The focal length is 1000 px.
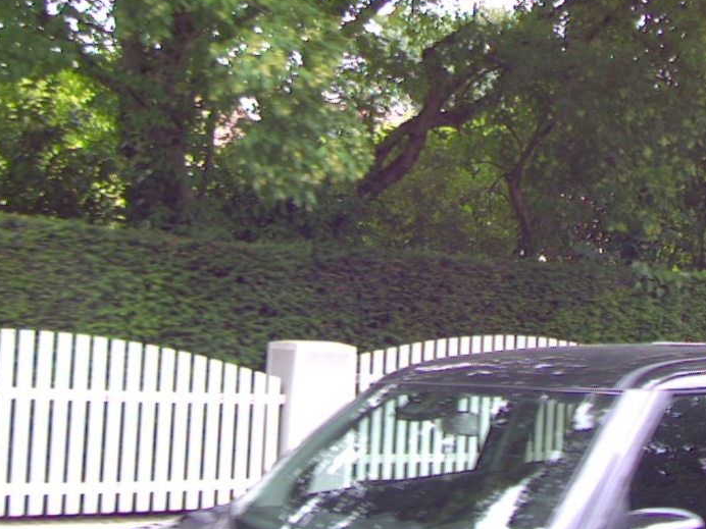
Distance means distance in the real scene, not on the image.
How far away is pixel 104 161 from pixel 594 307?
14.2 feet

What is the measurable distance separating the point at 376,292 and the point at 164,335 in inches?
63.4

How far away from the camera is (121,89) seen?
279 inches

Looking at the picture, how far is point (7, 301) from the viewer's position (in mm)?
5535

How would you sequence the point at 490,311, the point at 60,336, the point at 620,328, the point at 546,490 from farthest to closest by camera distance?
the point at 620,328 → the point at 490,311 → the point at 60,336 → the point at 546,490

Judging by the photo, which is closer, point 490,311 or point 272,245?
point 272,245

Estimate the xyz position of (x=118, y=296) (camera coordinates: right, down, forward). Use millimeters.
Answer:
(-1405, 181, 5911)

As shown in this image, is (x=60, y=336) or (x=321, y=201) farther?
(x=321, y=201)

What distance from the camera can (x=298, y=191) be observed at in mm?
5406

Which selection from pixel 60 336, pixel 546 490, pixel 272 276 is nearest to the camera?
pixel 546 490

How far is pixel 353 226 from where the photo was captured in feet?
26.5

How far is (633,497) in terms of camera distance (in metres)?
4.22

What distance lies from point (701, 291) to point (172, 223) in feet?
15.1

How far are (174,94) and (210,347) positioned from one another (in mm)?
2197

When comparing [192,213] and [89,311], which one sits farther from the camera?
[192,213]

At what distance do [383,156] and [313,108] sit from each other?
5.28m

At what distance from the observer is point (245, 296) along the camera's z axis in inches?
253

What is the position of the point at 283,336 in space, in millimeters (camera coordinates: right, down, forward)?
(-467, 458, 6557)

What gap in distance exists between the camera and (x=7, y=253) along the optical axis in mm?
5557

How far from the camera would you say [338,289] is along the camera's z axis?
6788mm

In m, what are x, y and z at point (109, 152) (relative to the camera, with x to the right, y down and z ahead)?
(-2.21, -0.98, 9.04)

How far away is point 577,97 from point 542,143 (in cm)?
337

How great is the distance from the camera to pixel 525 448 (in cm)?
368
